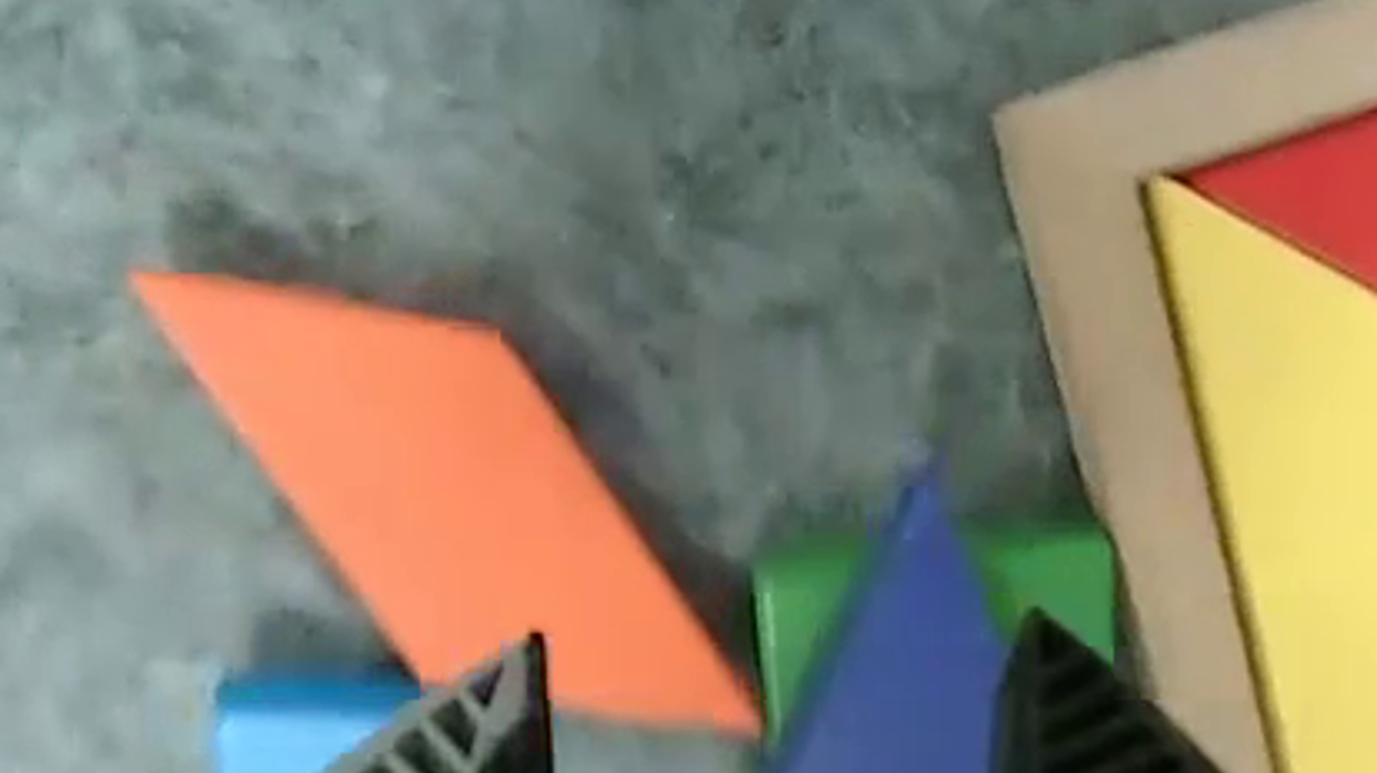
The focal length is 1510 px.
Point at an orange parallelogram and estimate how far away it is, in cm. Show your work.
Location: (405, 434)
Opposite edges: (346, 578), (561, 420)
Size in pixels = √((561 − 346)² + (578 − 420)²) = 267 px
Actual size ≈ 2.7 cm
Depth = focal length × actual size / size in pixels = 1510 × 2.7 / 267 = 15.3 cm
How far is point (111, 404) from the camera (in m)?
0.149
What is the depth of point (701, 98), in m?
0.142
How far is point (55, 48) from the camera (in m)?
0.140
